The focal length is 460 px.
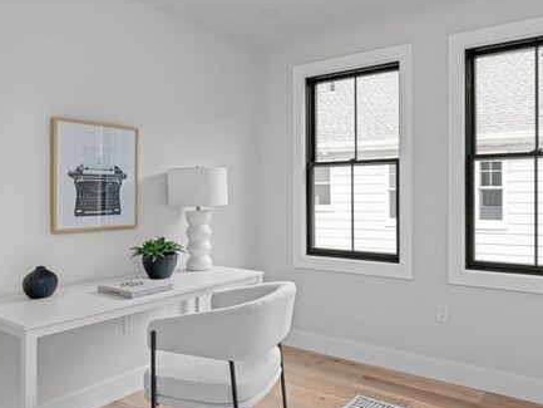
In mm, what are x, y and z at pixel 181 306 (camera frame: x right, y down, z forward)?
(-636, 731, 3366)

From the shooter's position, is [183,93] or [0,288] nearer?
[0,288]

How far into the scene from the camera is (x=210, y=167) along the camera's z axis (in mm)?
3397

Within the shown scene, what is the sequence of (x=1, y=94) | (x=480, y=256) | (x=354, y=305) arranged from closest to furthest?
1. (x=1, y=94)
2. (x=480, y=256)
3. (x=354, y=305)

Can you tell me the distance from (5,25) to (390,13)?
7.73 feet

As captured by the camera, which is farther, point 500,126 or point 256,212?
point 256,212

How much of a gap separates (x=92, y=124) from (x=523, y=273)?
9.15 ft

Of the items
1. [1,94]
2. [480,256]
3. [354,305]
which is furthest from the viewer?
[354,305]

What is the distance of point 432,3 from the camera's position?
117 inches

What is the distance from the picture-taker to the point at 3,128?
245 centimetres

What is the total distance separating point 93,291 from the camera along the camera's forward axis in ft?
8.44

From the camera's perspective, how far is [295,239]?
383 centimetres

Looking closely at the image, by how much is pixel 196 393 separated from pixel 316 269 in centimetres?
185

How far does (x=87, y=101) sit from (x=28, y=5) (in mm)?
564

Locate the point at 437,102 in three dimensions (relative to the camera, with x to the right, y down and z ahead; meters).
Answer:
(1.13, -0.69, 3.05)

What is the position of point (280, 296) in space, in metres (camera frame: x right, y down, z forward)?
(0.04, 0.42, 2.12)

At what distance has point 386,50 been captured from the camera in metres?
3.26

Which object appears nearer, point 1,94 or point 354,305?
point 1,94

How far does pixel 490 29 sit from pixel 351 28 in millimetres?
1030

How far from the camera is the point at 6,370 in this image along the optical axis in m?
2.48

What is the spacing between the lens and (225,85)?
3721 millimetres

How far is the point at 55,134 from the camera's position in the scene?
264 centimetres

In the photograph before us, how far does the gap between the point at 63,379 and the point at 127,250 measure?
801mm
